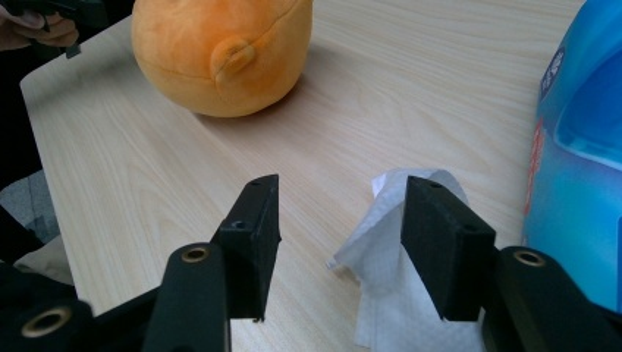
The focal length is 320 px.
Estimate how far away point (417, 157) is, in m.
0.205
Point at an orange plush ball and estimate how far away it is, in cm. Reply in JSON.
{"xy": [220, 47], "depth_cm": 19.5}
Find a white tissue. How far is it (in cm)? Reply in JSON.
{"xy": [401, 326], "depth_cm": 14.7}
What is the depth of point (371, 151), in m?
0.218
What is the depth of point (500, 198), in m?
0.174
